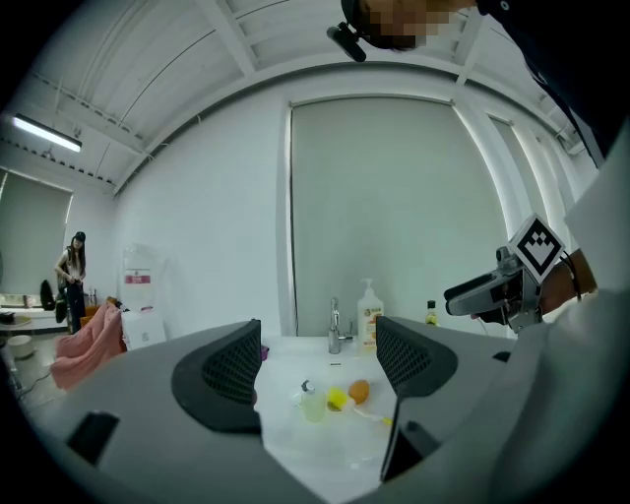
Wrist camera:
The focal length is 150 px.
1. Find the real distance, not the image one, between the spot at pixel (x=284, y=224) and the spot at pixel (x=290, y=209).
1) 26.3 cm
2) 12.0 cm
2
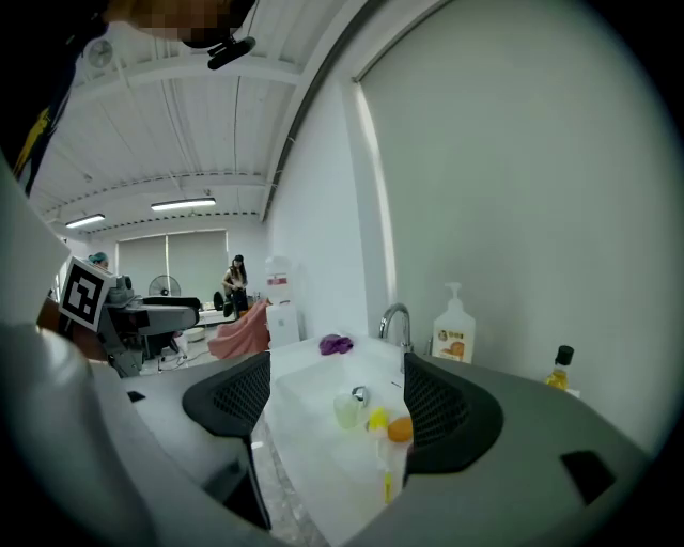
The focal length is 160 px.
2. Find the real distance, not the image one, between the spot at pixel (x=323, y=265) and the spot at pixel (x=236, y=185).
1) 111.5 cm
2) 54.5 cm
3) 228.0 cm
3
